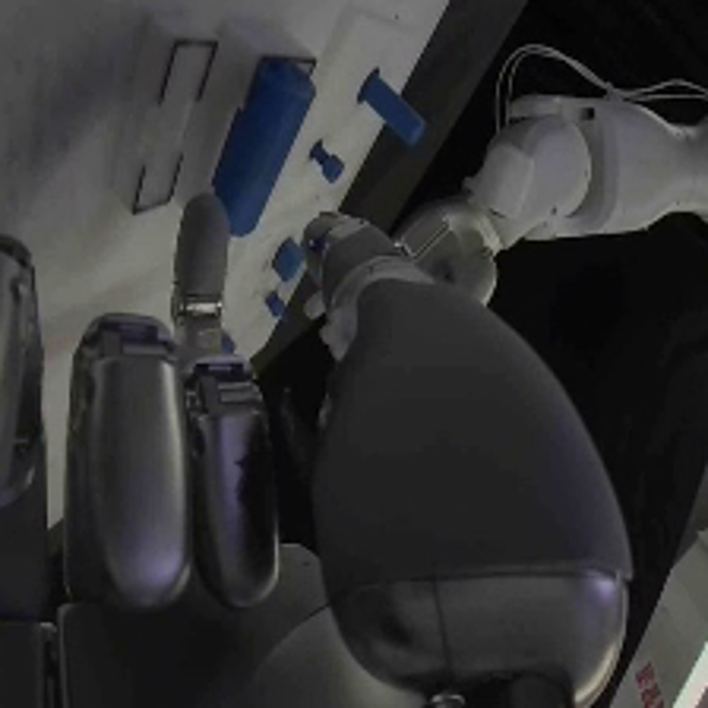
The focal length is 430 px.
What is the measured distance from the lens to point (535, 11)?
1034 mm

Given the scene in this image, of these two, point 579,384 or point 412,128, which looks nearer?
point 412,128

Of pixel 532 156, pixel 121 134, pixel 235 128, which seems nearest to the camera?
pixel 121 134

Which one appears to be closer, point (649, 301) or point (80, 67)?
point (80, 67)

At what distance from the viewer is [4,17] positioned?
0.196ft

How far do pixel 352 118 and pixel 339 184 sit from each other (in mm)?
75

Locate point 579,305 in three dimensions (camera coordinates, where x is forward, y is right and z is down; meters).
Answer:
(1.017, 0.575, -0.088)

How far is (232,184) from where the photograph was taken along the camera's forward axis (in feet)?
0.503

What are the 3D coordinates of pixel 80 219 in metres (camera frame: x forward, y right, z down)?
(0.123, -0.093, -0.036)

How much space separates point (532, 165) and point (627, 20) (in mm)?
1201

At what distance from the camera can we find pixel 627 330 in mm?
1041

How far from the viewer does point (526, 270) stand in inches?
39.60

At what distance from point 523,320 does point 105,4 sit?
1028 millimetres

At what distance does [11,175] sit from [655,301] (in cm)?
135.7

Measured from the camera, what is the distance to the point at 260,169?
15.2 cm

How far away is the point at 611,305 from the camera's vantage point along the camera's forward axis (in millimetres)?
1033

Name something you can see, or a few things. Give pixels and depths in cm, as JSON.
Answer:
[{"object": "block", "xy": [260, 143], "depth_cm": 14.5}]

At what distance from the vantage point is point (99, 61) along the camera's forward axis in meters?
0.091
